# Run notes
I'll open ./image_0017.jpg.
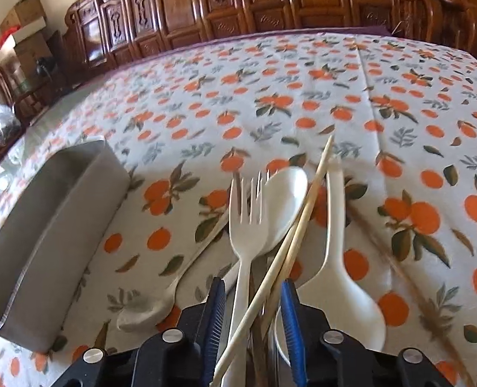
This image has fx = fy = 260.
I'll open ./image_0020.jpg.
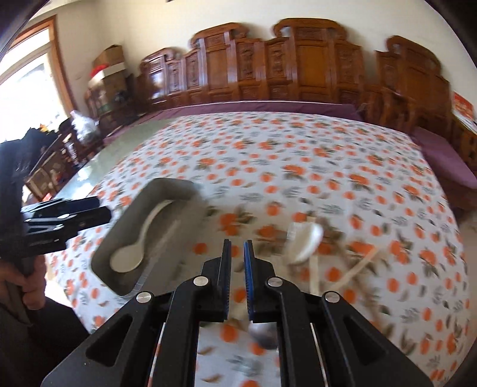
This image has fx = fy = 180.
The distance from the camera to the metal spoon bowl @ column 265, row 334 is 0.164 metres.
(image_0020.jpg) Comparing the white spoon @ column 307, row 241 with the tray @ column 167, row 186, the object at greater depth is the tray.
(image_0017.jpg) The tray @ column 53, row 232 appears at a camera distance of 0.165 metres.
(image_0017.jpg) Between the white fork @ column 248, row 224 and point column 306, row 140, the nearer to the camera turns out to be the white fork @ column 248, row 224.
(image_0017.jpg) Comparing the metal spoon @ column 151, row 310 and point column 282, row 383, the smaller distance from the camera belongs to point column 282, row 383.
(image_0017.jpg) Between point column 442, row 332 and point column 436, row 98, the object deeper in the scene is point column 436, row 98.
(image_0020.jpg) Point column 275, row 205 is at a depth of 0.297 metres.
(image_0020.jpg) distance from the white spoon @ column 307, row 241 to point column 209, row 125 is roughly 0.542 metres
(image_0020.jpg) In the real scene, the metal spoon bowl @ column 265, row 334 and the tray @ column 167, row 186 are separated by 0.288 metres, point to point.
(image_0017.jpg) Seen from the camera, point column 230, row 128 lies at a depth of 0.281 metres.
